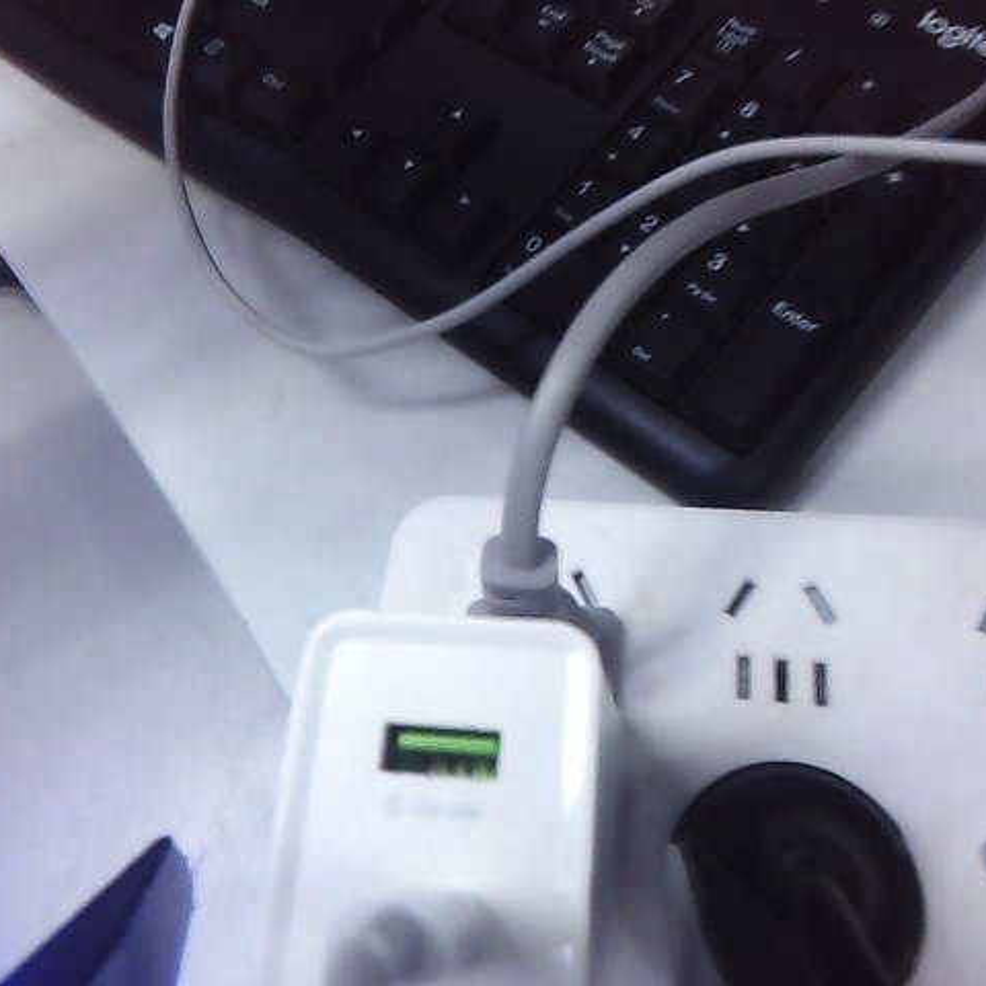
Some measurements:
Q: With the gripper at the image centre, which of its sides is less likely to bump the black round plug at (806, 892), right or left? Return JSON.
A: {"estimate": "left"}
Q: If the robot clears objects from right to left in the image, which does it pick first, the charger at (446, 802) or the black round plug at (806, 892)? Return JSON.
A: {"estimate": "the black round plug"}
